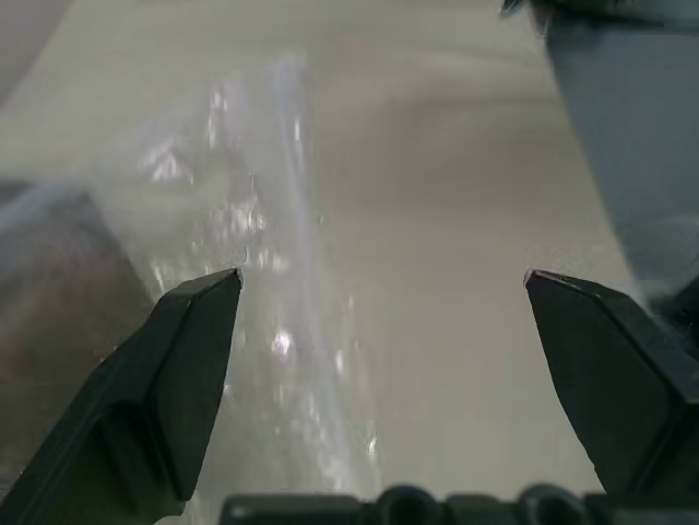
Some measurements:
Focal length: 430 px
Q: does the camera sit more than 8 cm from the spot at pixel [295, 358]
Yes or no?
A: yes
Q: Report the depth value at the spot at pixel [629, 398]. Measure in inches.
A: 2.6 in
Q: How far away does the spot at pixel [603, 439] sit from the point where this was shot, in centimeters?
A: 7.3 cm
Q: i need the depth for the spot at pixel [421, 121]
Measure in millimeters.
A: 262 mm
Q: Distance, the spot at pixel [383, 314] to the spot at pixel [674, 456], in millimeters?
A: 137 mm
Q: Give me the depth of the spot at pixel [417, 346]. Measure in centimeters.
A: 18.7 cm
